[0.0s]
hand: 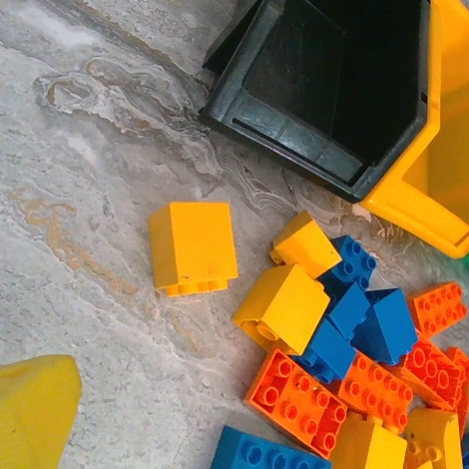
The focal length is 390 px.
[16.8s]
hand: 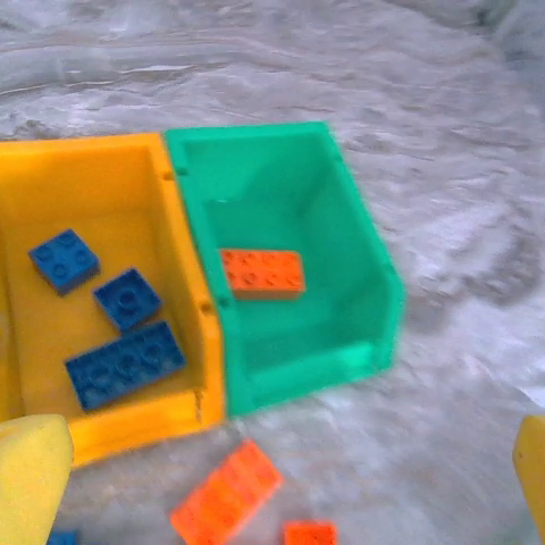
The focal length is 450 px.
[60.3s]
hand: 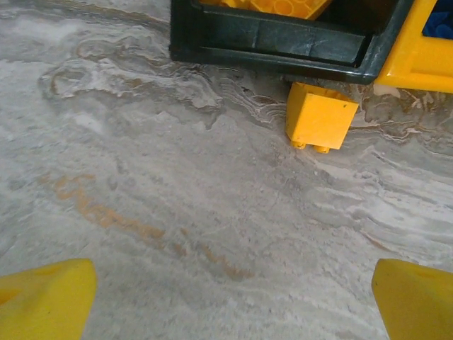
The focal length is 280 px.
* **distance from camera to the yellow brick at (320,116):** 16 centimetres.
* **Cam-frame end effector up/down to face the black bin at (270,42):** Up.
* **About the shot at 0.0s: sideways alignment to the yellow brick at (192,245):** Left 4 centimetres.
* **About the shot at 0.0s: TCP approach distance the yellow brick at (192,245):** 10 centimetres.
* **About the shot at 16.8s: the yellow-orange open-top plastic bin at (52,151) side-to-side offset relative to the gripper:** Left 14 centimetres.
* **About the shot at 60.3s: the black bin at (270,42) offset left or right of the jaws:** Right 2 centimetres.
